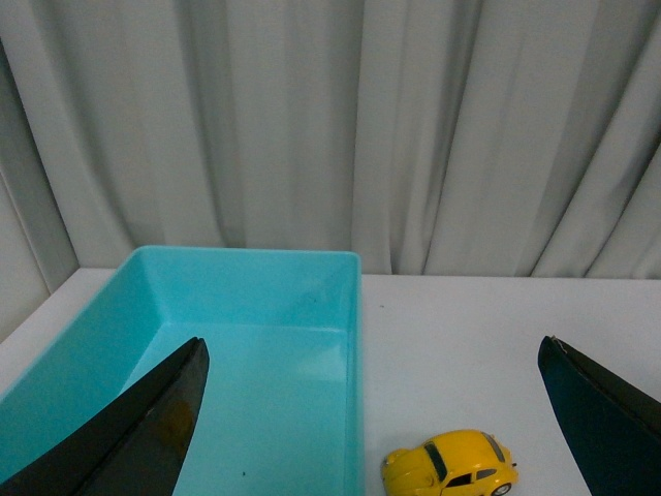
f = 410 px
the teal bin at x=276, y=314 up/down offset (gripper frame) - down 22.9 centimetres
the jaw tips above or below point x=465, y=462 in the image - above
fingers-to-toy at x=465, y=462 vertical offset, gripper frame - down 20.9 centimetres
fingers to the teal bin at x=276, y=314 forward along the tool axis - 30.0 centimetres
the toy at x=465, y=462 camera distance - 29.6 centimetres
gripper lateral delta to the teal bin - left 7.0 centimetres
